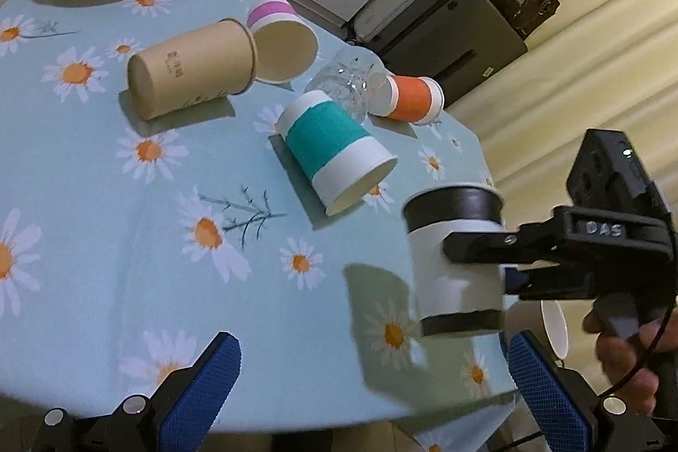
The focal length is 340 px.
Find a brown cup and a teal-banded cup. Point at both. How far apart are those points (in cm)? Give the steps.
Brown cup: at (193, 68), depth ≈ 18.3 cm
Teal-banded cup: at (334, 150), depth ≈ 24.7 cm
Offset across the image ≈ 10.6 cm
Depth offset = 24.7 - 18.3 = 6.4 cm
Distance = √(offset across the image² + depth offset²) = √(10.6² + 6.4²) = 12.4 cm
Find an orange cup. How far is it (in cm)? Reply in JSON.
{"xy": [411, 96], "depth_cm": 39.3}
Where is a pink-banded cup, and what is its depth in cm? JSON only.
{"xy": [283, 36], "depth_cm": 25.9}
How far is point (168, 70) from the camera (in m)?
0.17
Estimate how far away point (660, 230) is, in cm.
13.4
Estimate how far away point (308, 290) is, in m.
0.24
